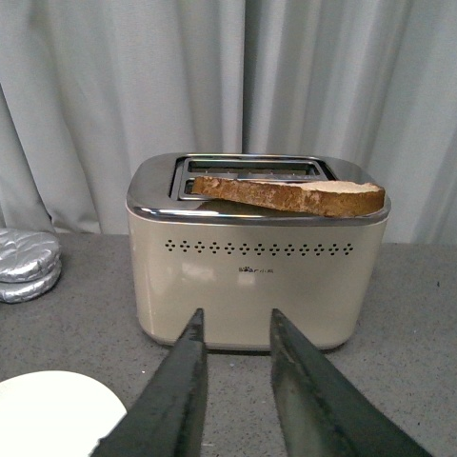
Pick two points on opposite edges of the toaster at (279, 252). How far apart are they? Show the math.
Actual span ≈ 23.1 cm
Opposite edges: (131, 252), (377, 252)
Span in pixels = 377 - 131 = 246 px
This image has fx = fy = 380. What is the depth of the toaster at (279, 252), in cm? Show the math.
Depth = focal length * actual span / span in pixels = 380 * 23.1 / 246 = 35.7 cm
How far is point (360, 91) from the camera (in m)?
0.513
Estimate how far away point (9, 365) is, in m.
0.409
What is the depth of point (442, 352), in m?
0.425
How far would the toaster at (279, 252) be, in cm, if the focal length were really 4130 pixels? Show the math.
Depth = focal length * actual span / span in pixels = 4130 * 23.1 / 246 = 387.8 cm
